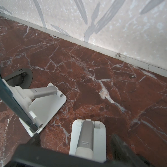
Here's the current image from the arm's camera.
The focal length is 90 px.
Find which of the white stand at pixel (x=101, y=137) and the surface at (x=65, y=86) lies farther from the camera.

surface at (x=65, y=86)

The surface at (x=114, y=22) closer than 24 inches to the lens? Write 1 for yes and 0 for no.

1

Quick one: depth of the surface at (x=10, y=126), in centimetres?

21.1

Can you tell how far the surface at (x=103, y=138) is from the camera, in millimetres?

179

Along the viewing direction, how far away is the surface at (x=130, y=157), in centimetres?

6.7

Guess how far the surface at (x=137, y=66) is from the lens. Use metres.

0.251

